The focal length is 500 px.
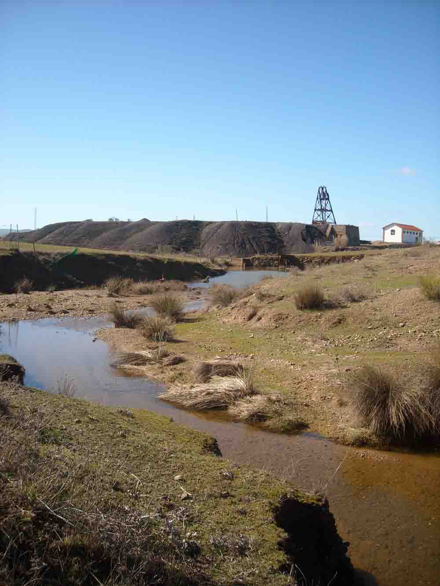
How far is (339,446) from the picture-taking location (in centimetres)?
776

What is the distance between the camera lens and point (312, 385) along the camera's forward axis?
10.1 metres

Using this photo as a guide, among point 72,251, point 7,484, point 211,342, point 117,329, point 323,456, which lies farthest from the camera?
point 72,251

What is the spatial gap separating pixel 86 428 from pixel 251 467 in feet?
6.33

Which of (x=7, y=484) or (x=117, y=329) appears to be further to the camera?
(x=117, y=329)

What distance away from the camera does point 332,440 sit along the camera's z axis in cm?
800

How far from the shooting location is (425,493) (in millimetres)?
6328

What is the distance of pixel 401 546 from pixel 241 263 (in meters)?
55.3

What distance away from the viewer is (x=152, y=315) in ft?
65.9

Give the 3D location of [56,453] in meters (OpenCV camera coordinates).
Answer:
(-1.43, 1.41, 4.36)

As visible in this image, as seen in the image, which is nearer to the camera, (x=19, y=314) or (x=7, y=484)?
(x=7, y=484)

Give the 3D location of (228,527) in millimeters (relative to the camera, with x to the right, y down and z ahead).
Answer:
(69, 1888, 3992)

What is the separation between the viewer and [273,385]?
10484 mm

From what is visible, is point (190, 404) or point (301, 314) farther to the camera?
point (301, 314)

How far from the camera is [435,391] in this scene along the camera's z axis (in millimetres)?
7844

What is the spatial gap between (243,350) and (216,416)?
414cm

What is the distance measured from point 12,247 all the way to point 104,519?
3915 centimetres

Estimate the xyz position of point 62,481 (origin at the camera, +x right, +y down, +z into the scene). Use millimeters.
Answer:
(-1153, 1376, 3625)

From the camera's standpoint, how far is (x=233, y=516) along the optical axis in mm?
4219

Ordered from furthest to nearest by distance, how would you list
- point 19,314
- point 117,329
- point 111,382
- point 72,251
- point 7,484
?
1. point 72,251
2. point 19,314
3. point 117,329
4. point 111,382
5. point 7,484

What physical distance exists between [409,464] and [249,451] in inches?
91.2

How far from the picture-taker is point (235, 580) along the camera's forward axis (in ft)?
10.9

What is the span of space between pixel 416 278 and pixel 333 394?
9.89 m
